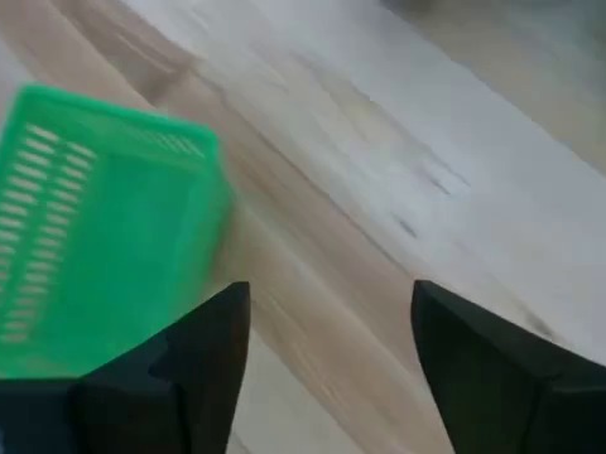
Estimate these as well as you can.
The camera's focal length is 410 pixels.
the surface at (573, 93) camera distance - 20.3 centimeters.
camera-to-surface at (429, 52) distance - 21.9 centimeters.
the surface at (49, 366) range from camera - 23.1 centimeters.
viewer distance to the surface at (278, 105) - 23.0 centimeters.
the surface at (368, 37) distance from lens - 22.6 centimeters.
